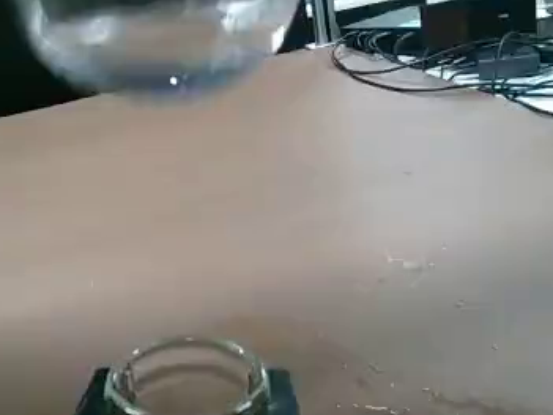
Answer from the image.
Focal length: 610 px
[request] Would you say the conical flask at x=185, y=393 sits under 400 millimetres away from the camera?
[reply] yes
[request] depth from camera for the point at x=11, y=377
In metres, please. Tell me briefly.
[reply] The z-distance from the camera to the point at x=11, y=377 is 0.418 metres.
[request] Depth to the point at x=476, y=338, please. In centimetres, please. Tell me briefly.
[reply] The z-distance from the camera to the point at x=476, y=338 is 39.4 centimetres.
